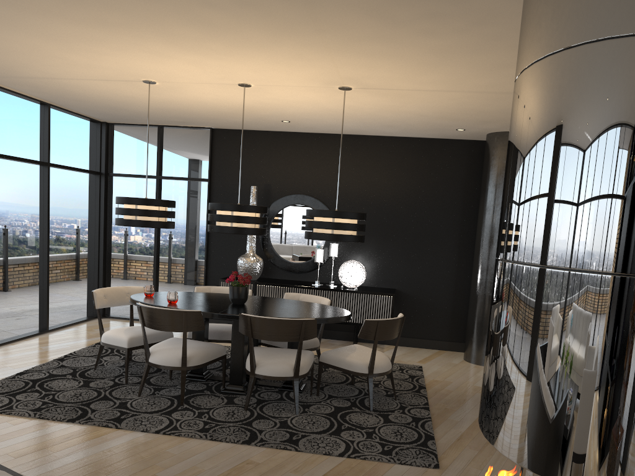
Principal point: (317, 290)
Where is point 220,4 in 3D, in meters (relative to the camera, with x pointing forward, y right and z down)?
(3.05, -0.54, -1.60)

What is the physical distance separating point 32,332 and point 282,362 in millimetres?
3736

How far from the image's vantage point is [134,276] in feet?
25.6

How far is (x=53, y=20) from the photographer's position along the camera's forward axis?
3504mm

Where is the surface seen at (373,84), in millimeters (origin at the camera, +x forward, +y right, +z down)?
(4561, 468, -1716)

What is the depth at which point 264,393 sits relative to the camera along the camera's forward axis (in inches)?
193

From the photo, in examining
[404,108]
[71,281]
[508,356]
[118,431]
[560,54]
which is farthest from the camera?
[71,281]

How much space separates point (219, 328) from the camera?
18.1ft

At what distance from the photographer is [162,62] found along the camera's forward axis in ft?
14.2

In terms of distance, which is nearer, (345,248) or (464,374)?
(464,374)

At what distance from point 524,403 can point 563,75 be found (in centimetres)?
93

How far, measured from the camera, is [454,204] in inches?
277

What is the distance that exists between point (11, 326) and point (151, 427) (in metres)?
3.21

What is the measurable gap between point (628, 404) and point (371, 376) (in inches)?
129

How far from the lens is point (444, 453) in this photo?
153 inches

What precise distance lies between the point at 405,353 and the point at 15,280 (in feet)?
15.3

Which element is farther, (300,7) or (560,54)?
(300,7)

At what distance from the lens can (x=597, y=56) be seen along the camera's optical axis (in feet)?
4.62

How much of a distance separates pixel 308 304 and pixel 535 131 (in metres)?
3.85

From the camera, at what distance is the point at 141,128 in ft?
24.7

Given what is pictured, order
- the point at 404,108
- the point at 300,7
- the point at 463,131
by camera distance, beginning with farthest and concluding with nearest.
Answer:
the point at 463,131 → the point at 404,108 → the point at 300,7

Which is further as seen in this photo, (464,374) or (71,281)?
(71,281)

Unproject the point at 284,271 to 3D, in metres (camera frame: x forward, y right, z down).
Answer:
(7.44, -0.44, -0.26)
